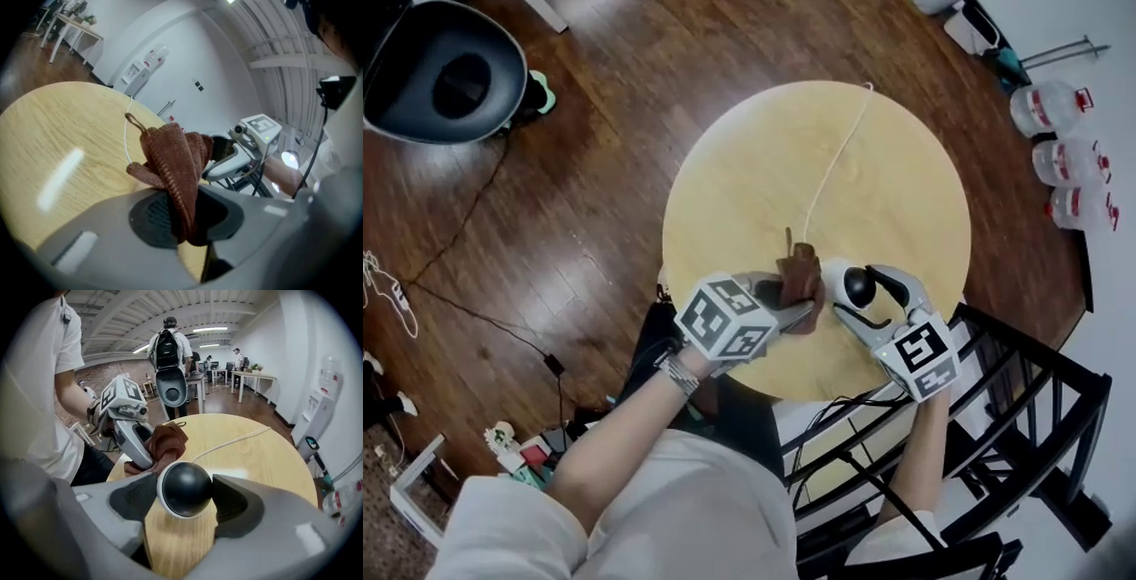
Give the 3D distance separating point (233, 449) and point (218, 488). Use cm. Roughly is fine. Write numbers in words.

Seventeen centimetres.

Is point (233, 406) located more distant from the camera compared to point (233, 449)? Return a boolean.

True

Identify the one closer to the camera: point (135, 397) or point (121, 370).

Point (135, 397).

